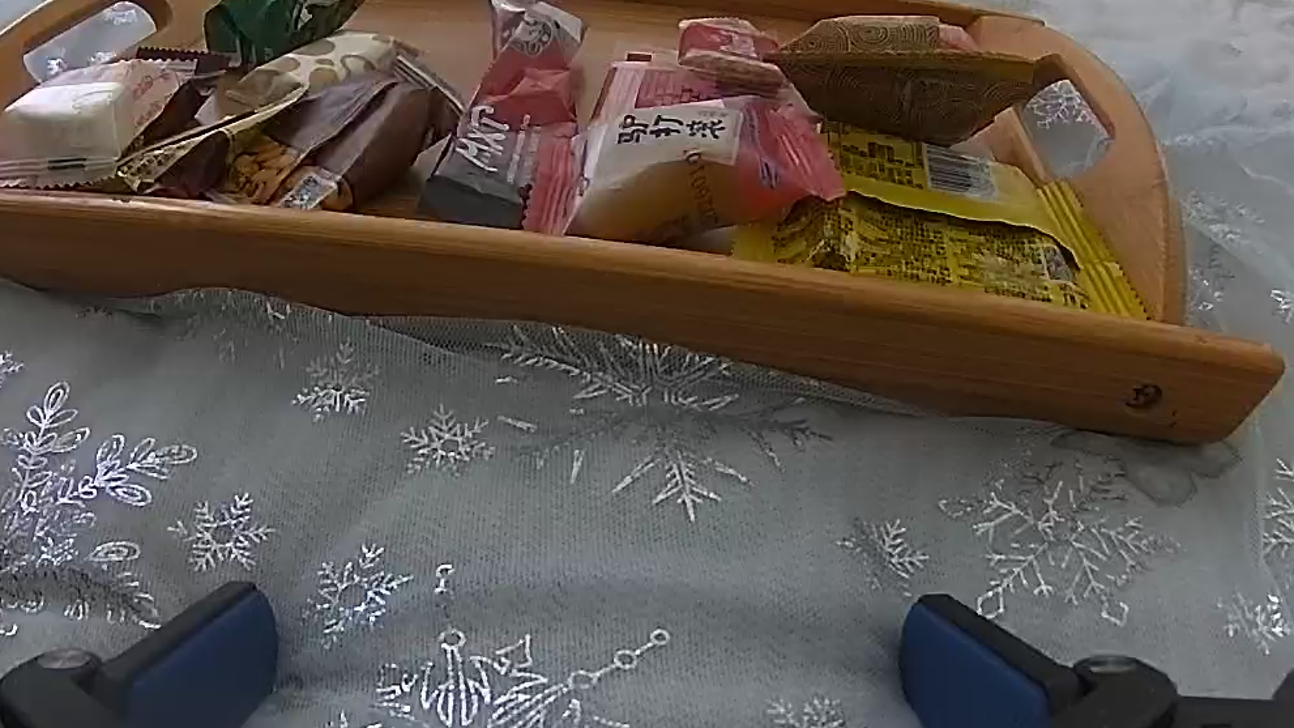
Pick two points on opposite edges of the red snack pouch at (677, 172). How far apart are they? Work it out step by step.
True size ≈ 6.9 cm
Edges: (532, 187), (829, 157)
Size in pixels = sqrt((829 - 532)^2 + (187 - 157)^2) = 299 px
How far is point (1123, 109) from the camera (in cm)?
23.6
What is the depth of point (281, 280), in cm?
19.9
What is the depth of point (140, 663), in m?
0.098
